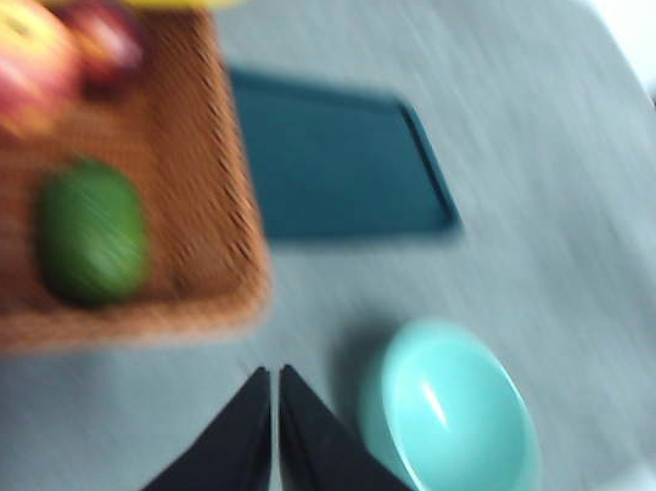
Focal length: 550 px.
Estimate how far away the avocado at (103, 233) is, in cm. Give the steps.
True size ≈ 5.4 cm
Opposite edges: (34, 233), (147, 233)
Size in the image = 147 - 34 = 113 px
Depth = focal length * true size / size in the image = 550 * 5.4 / 113 = 26.3 cm
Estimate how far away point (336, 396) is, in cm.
36.5
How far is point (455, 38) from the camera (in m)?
0.684
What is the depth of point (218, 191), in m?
0.322
